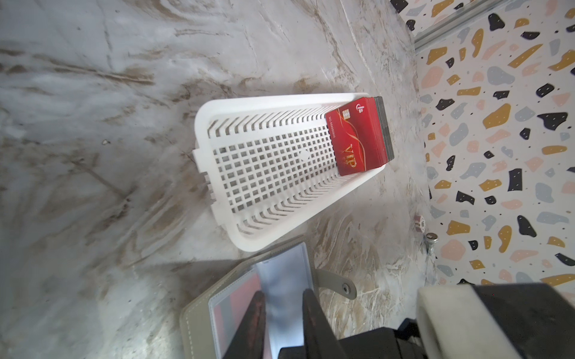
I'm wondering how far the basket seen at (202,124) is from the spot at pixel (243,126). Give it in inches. Best guess: 3 in.
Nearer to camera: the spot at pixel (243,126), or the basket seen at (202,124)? The basket seen at (202,124), by the look of it.
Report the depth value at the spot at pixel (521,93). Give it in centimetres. Looks like 49 cm.
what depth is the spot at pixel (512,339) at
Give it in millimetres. Roughly 65 mm.
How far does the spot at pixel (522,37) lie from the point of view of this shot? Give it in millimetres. The depth is 485 mm.
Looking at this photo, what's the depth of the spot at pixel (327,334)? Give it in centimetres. It's roughly 7 cm from the lens.
